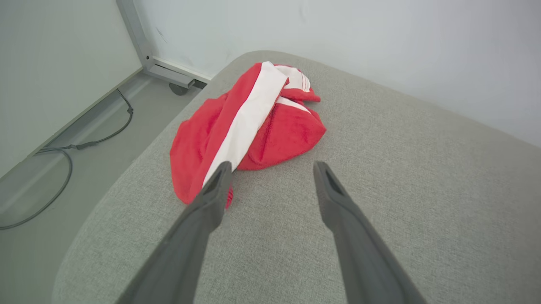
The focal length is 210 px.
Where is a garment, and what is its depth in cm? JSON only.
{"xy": [252, 128], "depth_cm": 22.4}
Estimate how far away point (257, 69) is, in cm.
26.3
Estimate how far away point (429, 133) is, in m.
0.294
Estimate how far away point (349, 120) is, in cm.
29.0
